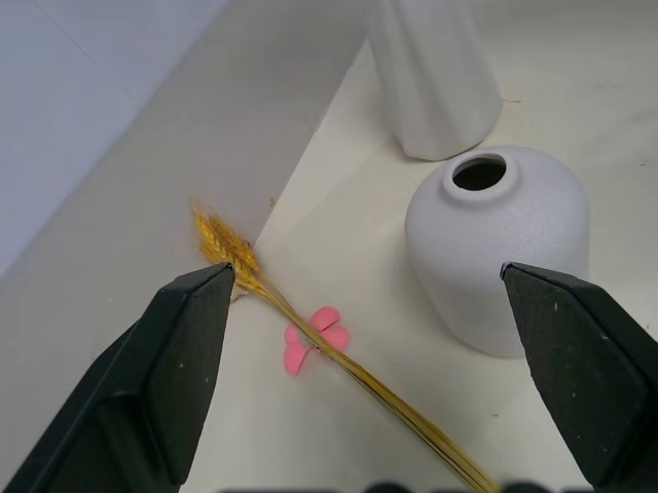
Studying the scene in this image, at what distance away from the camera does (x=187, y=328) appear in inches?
2.84

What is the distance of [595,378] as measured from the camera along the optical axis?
6.8 cm

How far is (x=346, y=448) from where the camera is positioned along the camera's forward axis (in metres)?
0.208

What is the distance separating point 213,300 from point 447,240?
0.311 feet

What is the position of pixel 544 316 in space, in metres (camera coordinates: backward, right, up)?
(-0.085, 0.046, -0.014)

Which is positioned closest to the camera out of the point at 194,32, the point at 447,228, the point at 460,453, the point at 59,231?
the point at 447,228

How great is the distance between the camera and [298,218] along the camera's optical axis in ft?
1.073

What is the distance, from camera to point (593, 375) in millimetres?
69

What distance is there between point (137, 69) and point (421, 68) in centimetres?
55.9

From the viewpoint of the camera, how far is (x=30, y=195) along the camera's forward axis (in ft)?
1.717

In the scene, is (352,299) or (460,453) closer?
(460,453)

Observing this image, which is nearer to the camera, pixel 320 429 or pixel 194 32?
pixel 320 429

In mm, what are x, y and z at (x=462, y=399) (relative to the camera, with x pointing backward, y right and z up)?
(-196, 65, -72)

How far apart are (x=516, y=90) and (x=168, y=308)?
307 millimetres

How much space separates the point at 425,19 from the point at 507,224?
14.2 cm

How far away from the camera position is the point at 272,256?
31.6 cm

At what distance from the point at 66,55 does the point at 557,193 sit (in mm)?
646

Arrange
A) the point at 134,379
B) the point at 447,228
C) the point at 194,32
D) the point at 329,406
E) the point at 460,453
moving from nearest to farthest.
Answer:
1. the point at 134,379
2. the point at 447,228
3. the point at 460,453
4. the point at 329,406
5. the point at 194,32

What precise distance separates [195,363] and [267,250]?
0.248 meters

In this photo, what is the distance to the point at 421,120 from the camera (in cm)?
26.5

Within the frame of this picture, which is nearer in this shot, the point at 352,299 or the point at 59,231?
the point at 352,299

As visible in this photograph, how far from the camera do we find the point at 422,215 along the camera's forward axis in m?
0.159

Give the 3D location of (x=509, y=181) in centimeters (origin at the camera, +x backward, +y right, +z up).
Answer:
(-14.5, 6.5, 2.5)
